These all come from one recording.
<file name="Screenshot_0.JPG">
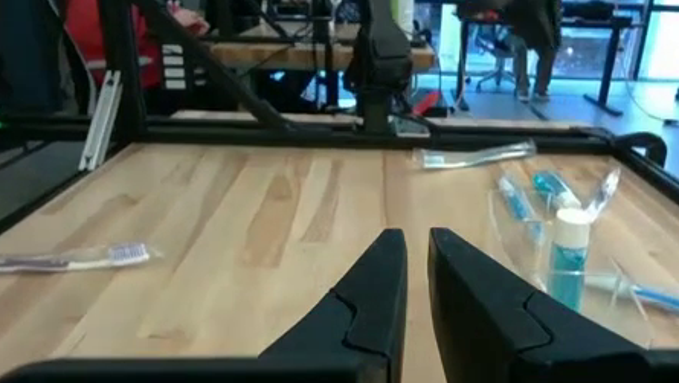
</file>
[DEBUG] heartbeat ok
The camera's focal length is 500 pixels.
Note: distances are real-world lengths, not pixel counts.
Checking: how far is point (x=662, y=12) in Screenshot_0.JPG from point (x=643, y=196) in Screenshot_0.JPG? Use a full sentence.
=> Taking depth into account, point (x=662, y=12) in Screenshot_0.JPG and point (x=643, y=196) in Screenshot_0.JPG are 489 centimetres apart.
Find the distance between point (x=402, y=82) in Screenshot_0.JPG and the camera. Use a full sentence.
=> The estimated depth of point (x=402, y=82) in Screenshot_0.JPG from the camera is 71 centimetres.
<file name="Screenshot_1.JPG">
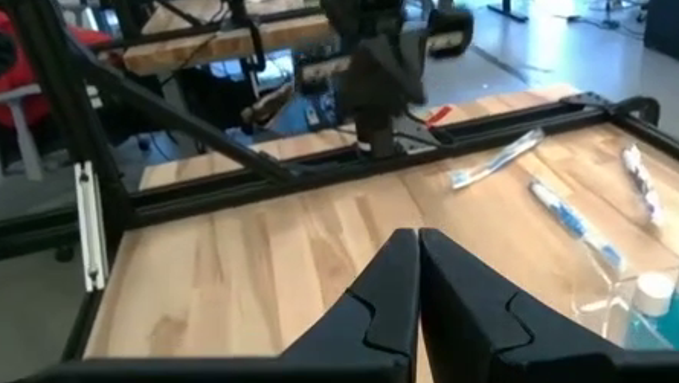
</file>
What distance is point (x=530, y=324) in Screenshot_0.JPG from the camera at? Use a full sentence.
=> Point (x=530, y=324) in Screenshot_0.JPG appears at a camera distance of 6 centimetres.
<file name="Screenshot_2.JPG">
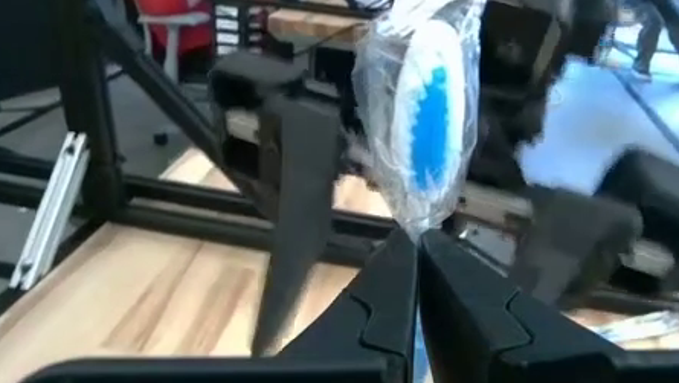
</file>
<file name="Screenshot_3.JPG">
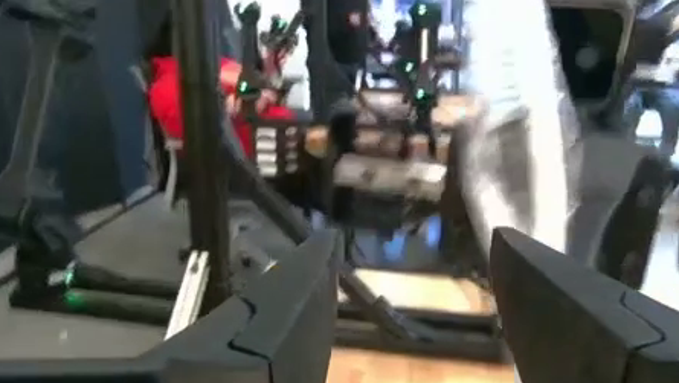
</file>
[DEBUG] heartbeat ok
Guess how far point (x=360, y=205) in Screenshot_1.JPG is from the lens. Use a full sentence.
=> Point (x=360, y=205) in Screenshot_1.JPG appears at a camera distance of 64 centimetres.
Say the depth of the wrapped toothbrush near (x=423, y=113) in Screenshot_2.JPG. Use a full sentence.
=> Looking through the camera, the wrapped toothbrush near (x=423, y=113) in Screenshot_2.JPG is about 10 centimetres away.
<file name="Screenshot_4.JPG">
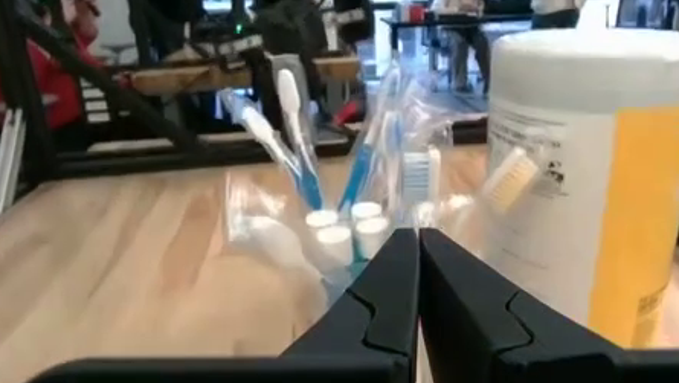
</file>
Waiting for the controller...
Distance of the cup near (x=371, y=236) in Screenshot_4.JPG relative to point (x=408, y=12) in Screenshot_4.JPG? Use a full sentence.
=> Measured in 3D, the distance from point (x=408, y=12) in Screenshot_4.JPG to the cup near (x=371, y=236) in Screenshot_4.JPG is 408 centimetres.
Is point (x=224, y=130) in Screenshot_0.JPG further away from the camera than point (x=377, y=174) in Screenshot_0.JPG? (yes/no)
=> Yes
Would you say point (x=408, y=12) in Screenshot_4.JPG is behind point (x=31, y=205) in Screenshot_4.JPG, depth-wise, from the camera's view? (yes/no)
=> Yes
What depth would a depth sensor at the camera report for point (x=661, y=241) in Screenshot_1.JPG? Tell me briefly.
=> The camera depth at point (x=661, y=241) in Screenshot_1.JPG is 50 centimetres.
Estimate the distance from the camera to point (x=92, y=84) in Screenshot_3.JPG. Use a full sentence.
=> Relative to the camera, point (x=92, y=84) in Screenshot_3.JPG sits at a depth of 299 centimetres.
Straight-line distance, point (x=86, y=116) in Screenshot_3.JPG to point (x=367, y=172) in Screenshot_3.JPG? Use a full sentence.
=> Going straight from point (x=86, y=116) in Screenshot_3.JPG to point (x=367, y=172) in Screenshot_3.JPG covers 316 centimetres.
